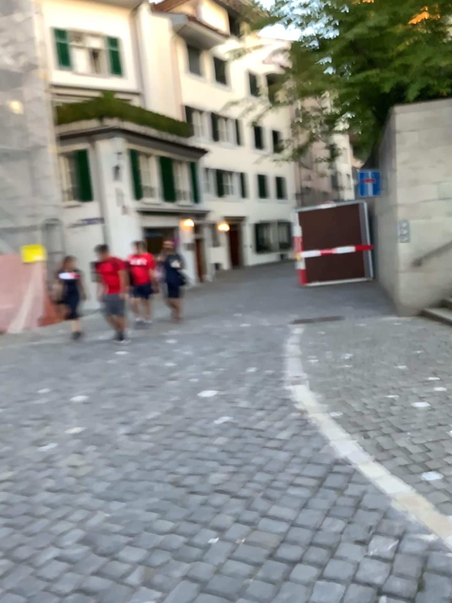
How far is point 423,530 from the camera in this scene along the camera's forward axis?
93.6 inches

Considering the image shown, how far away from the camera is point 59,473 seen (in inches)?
130

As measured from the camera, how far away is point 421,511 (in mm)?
2533

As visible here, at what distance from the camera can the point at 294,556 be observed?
2227 millimetres

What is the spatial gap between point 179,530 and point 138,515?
29cm

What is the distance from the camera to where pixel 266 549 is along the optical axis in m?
2.30

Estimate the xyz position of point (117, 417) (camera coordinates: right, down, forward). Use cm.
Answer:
(-94, 107, 443)

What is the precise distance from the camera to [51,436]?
4.04 m

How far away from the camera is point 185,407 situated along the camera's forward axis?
4570 millimetres

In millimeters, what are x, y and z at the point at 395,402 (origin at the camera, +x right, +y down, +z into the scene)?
(1374, 869, 4066)

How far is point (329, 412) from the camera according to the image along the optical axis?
4090 millimetres

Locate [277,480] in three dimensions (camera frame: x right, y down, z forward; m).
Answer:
(0.31, 1.09, 2.97)

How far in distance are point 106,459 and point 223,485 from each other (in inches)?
38.4

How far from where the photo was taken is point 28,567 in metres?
2.31

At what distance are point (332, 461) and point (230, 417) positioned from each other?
3.93 ft
